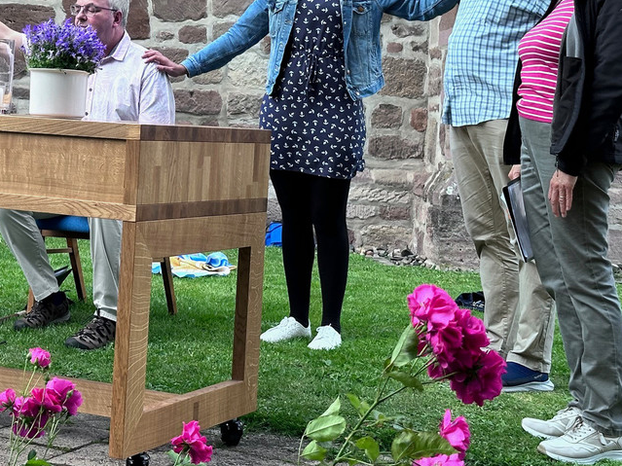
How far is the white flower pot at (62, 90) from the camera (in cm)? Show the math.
Endpoints: (29, 91), (87, 91)
Real size ~ 15.6 cm
Size in pixels = 87 - 29 = 58 px
Focal length ~ 1060 px
Distance from the camera = focal length * real size / size in pixels = 1060 * 15.6 / 58 = 285.1 cm
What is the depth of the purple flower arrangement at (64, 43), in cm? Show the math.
Endpoints: (26, 42), (104, 49)
Real size ~ 21.3 cm
Size in pixels = sqrt((104 - 26)**2 + (49 - 42)**2) = 78 px
Distance from the camera = focal length * real size / size in pixels = 1060 * 21.3 / 78 = 289.5 cm
